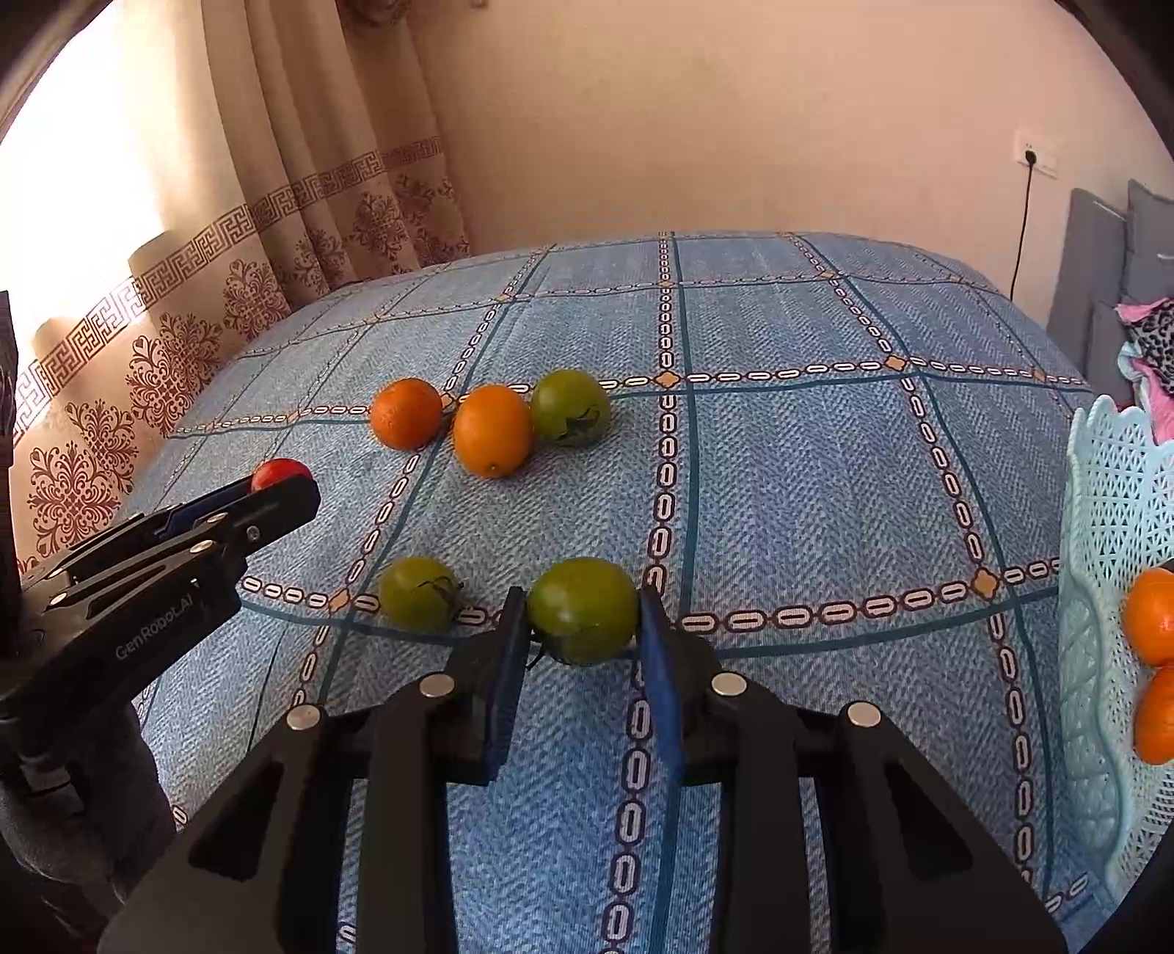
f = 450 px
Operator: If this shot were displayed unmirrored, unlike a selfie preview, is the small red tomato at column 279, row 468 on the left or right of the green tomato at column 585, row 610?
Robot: left
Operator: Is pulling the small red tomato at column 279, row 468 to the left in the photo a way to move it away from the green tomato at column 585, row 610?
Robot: yes
